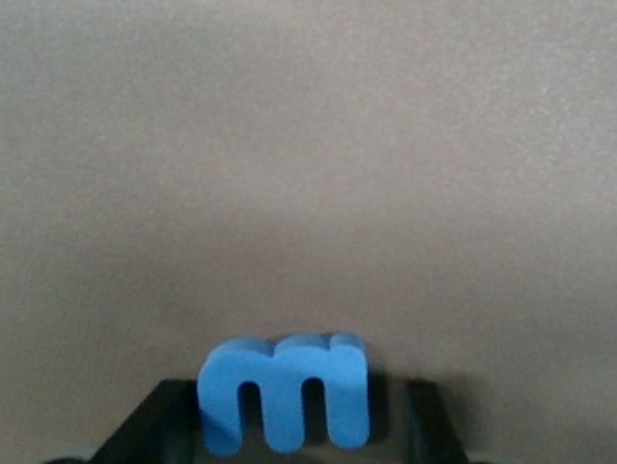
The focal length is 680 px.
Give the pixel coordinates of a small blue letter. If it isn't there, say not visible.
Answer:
<284, 391>
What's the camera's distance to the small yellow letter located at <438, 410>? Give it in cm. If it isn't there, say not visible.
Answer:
not visible
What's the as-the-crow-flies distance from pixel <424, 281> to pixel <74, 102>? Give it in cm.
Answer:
8cm
